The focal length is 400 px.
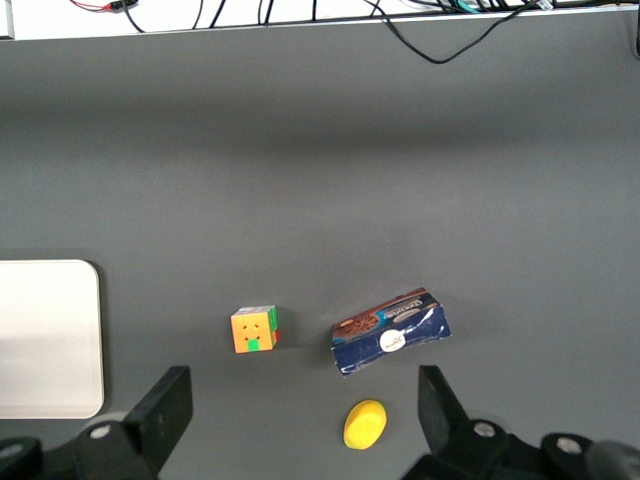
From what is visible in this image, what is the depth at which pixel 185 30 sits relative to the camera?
2.014 feet

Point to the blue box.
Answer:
[391, 331]

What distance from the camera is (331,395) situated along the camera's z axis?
0.641 m

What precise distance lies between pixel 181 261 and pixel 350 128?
33.7 centimetres

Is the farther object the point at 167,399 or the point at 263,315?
the point at 263,315

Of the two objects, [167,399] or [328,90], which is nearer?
[167,399]

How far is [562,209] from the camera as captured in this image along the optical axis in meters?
0.609

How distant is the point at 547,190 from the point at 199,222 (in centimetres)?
54.2

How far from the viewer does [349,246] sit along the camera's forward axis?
24.56 inches

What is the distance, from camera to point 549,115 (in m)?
0.601

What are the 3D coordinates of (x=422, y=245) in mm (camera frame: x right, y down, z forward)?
(159, 8, 618)

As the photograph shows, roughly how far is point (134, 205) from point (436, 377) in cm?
61.3

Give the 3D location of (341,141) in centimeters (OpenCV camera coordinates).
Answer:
(3.3, -15.2, 61.3)

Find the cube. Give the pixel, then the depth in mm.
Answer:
[255,331], 574 mm

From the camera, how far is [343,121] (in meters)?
0.611

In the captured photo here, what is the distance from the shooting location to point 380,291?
24.66 inches

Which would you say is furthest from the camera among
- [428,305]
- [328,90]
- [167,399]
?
[328,90]

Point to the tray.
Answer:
(50, 341)

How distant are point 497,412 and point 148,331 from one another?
1.889ft

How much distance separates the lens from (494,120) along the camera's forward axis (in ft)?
1.979
